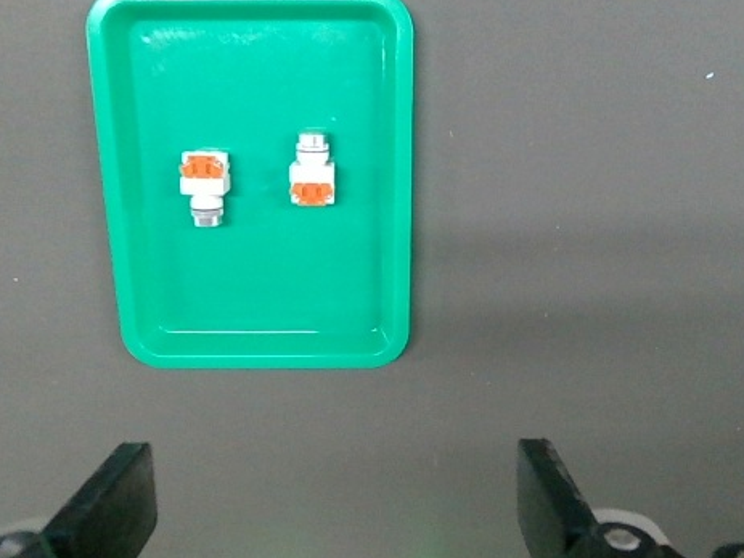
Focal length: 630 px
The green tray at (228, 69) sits 0.443 metres from the gripper's fingertips.
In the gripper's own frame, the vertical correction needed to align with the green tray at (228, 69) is 0.180 metres up.
